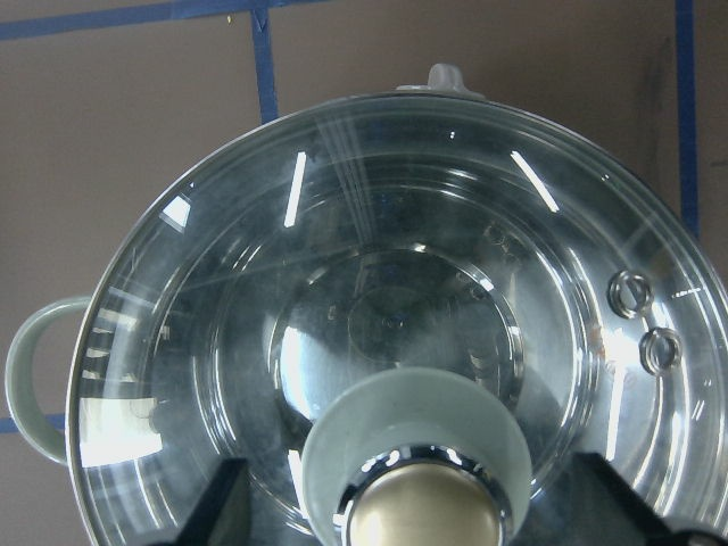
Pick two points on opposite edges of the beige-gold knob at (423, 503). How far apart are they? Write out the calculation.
Real size ≈ 3.4 cm
Opposite edges: (355, 503), (493, 503)
Apparent size = 493 − 355 = 138 px
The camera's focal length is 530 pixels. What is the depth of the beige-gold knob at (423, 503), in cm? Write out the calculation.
Distance from the camera = focal length × real size ÷ apparent size = 530 × 3.4 ÷ 138 = 13.1 cm
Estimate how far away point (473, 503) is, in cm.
12.9
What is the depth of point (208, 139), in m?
0.308
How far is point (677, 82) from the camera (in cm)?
30.0
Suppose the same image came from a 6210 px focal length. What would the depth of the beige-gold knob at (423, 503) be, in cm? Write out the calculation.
Distance from the camera = focal length × real size ÷ apparent size = 6210 × 3.4 ÷ 138 = 153.0 cm
